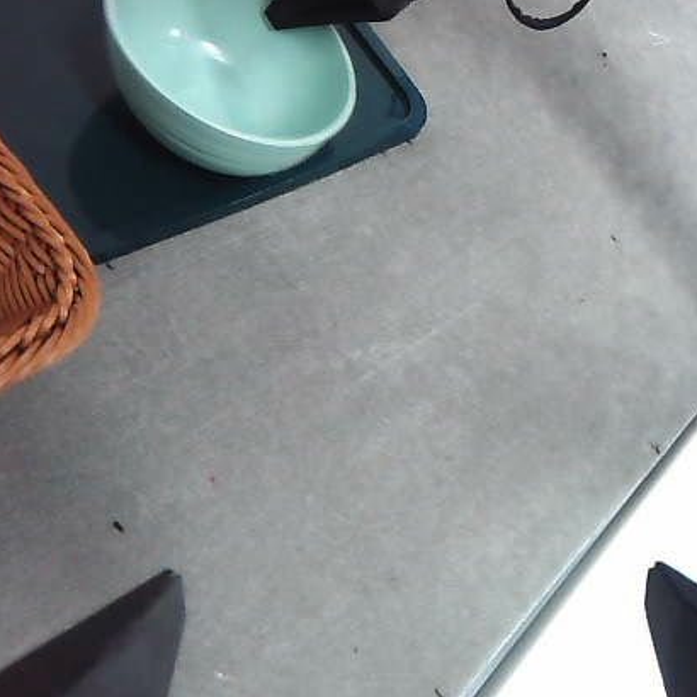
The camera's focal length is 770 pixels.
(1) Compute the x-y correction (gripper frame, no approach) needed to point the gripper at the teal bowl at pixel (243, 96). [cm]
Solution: 9.7 cm to the left, then 8.0 cm up
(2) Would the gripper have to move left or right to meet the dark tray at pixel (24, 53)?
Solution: left
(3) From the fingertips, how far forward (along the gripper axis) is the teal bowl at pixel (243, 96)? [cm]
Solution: about 35.5 cm
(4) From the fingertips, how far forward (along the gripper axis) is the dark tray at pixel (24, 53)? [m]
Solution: about 0.307 m
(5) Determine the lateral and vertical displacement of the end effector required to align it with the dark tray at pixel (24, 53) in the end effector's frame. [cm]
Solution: 19.2 cm to the left, then 9.8 cm up
